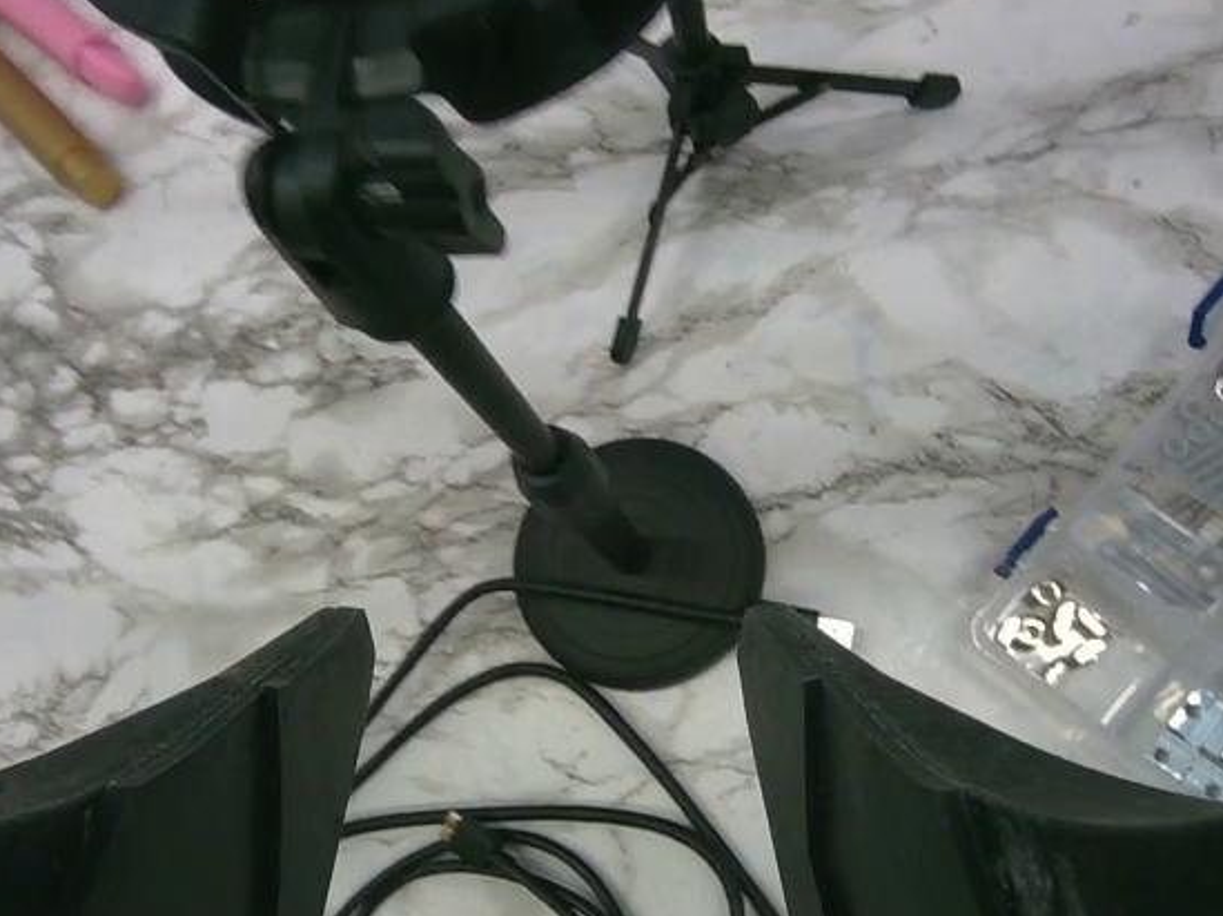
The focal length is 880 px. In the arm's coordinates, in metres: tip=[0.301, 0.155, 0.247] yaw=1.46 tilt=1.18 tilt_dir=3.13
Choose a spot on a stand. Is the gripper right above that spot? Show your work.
Stand: pixel (709, 76)
Going straight down, the gripper lands at: (707, 720)
Error right in the picture: about 0.022 m
Error up in the picture: about 0.254 m
Picture right, in the arm's axes = (cos(yaw), sin(yaw)) = (cos(1.46), sin(1.46)) = (0.111, 0.994)
Picture up, in the arm's axes = (-sin(yaw), cos(yaw)) = (-0.994, 0.111)
Move = error right * picture right + error up * picture up = 0.022 * (0.111, 0.994) + 0.254 * (-0.994, 0.111) = (-0.250, 0.050) m
Goal = tip + move = (0.301, 0.155) + (-0.250, 0.050) = (0.051, 0.205) m
Length of the move = sqrt((-0.250)^2 + 0.050^2) = 0.255 m
Lined up (within 0.02 m)? 0.255 >= 0.02, so no
